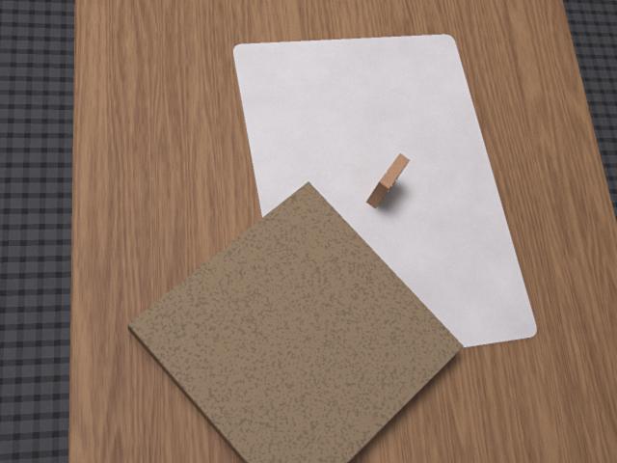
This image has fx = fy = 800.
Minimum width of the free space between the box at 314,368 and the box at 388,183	0.04 m
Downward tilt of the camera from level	66 degrees
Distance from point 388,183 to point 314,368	0.21 m
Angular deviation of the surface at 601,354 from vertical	90 degrees
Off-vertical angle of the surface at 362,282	90 degrees
